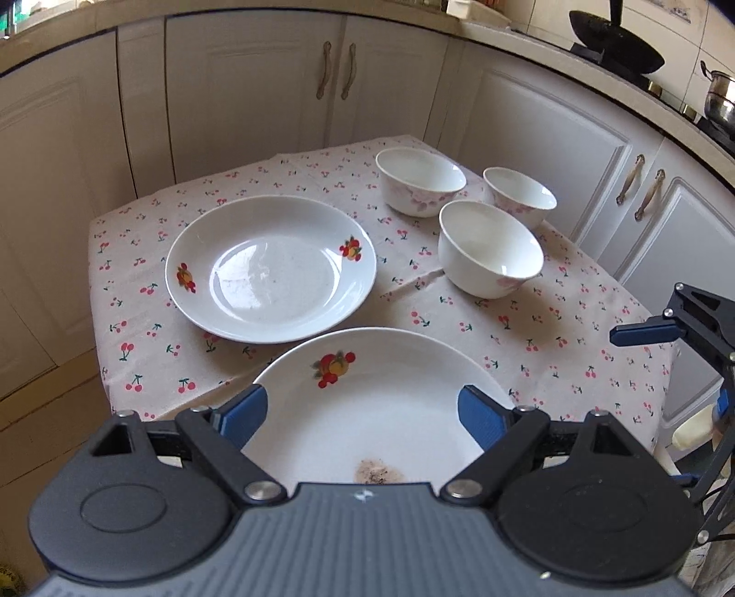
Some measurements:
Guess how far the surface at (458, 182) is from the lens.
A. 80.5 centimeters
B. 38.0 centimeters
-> B
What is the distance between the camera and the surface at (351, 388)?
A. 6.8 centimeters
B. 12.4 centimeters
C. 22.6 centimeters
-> C
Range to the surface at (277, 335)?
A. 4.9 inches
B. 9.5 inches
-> B
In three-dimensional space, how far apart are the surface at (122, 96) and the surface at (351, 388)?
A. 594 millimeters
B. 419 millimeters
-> A
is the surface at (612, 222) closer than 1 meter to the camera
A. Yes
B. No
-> A
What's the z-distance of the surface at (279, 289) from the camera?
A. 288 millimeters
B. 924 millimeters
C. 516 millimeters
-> A
